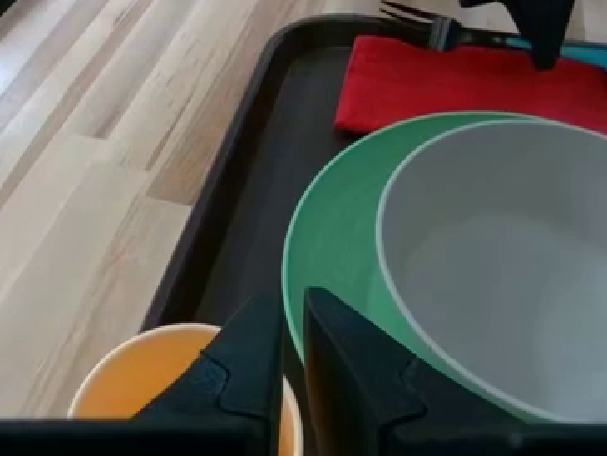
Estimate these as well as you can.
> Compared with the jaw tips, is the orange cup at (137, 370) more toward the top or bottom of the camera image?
bottom
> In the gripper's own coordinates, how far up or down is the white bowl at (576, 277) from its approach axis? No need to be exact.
down by 8 centimeters
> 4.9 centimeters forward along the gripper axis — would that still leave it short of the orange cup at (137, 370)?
yes
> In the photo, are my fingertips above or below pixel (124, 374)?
above
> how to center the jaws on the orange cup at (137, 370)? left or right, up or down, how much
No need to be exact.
left by 6 centimeters, then down by 8 centimeters
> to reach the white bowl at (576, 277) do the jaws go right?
yes
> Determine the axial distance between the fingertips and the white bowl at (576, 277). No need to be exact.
18 centimeters
